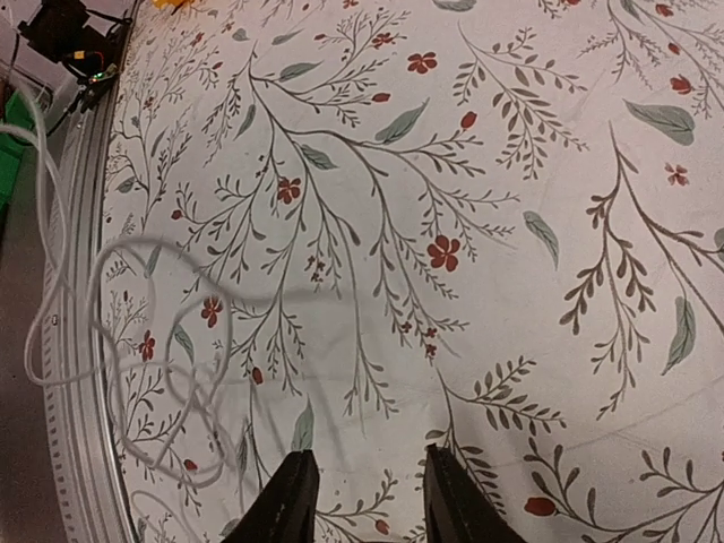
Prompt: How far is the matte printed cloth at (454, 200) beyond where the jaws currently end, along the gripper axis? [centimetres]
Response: Approximately 8.7 centimetres.

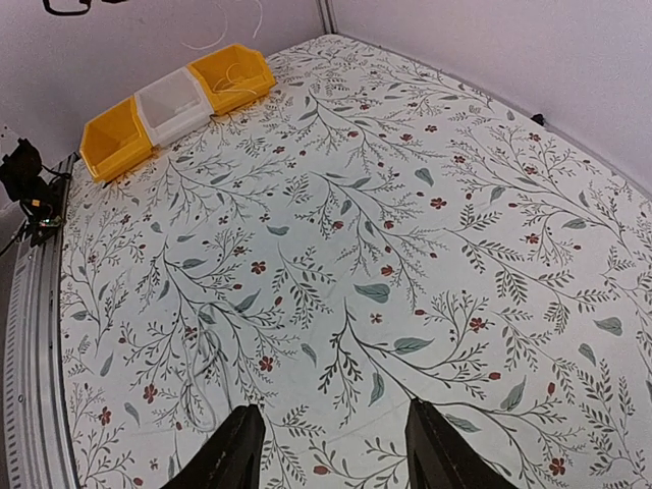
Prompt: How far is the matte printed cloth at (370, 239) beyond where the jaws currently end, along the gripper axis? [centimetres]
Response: Approximately 25.1 centimetres.

